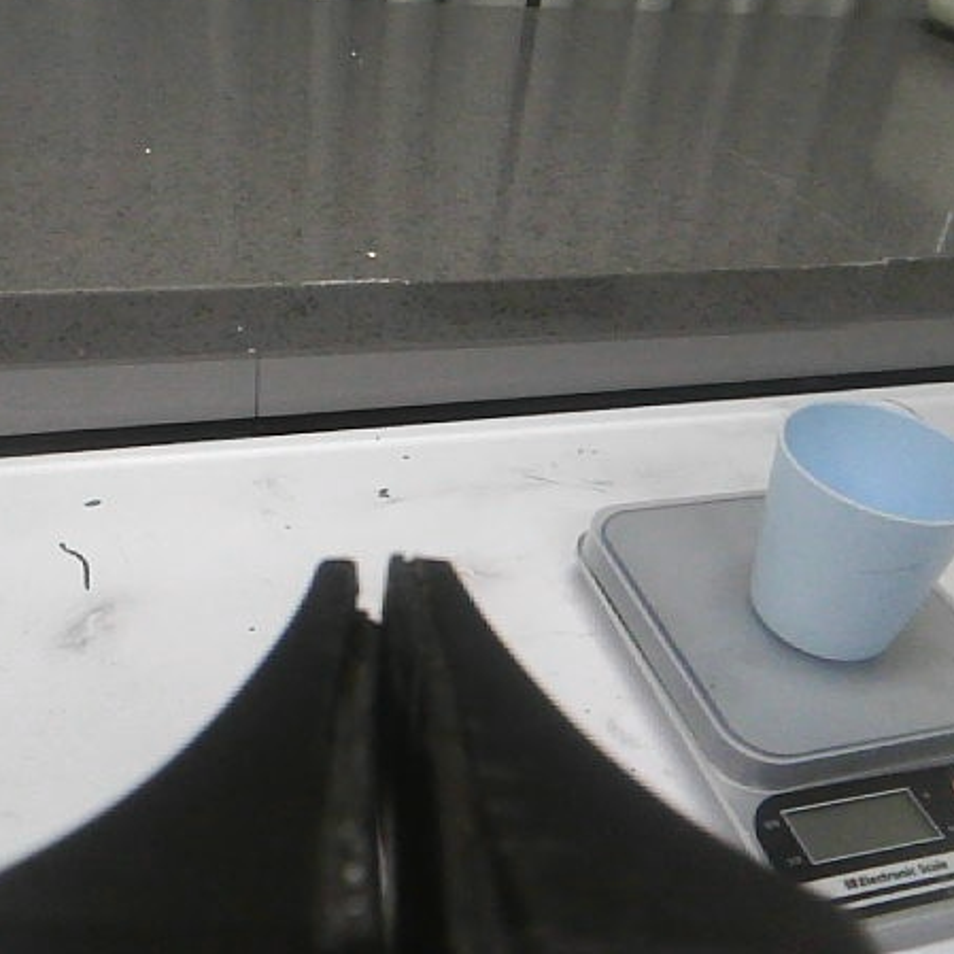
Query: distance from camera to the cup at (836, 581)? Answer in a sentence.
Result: The z-distance from the camera to the cup at (836, 581) is 39.0 cm.
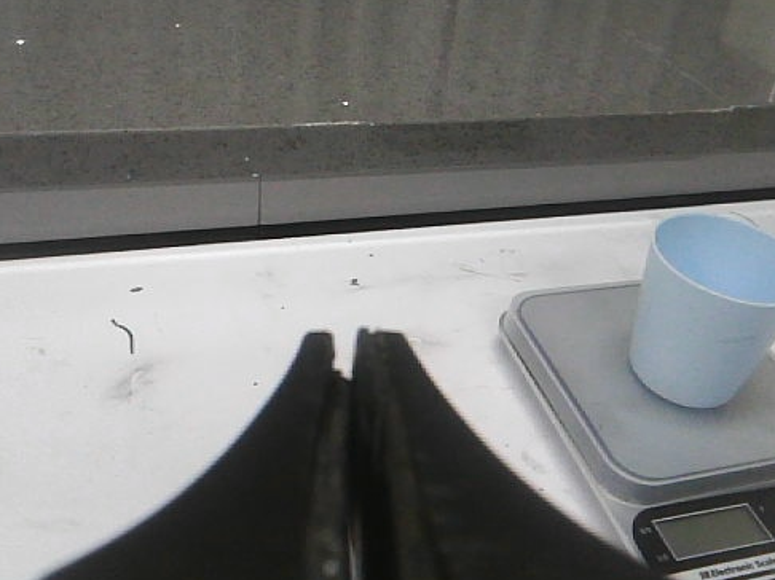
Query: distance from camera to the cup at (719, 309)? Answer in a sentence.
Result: The z-distance from the camera to the cup at (719, 309) is 36.8 cm.
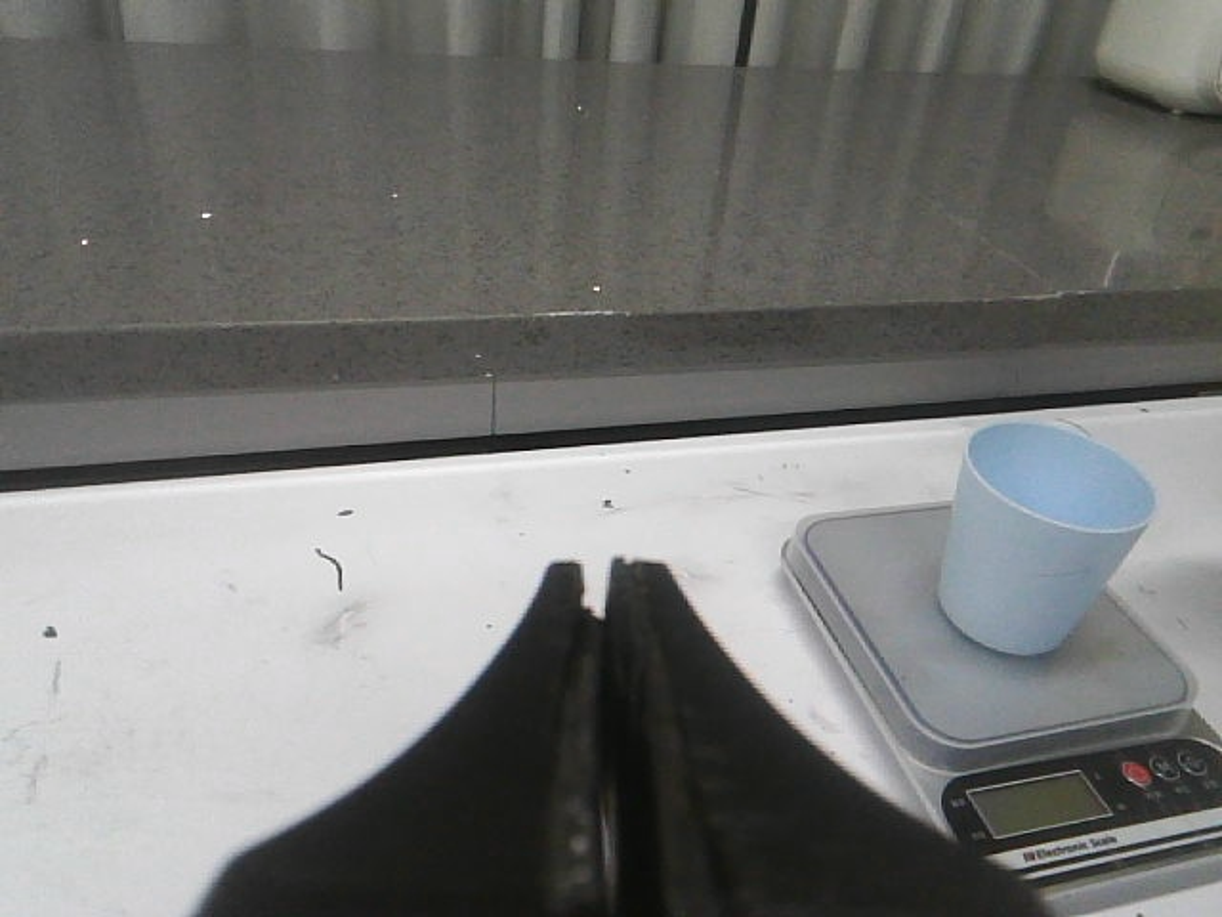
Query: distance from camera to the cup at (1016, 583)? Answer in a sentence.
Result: The z-distance from the camera to the cup at (1016, 583) is 38.7 cm.
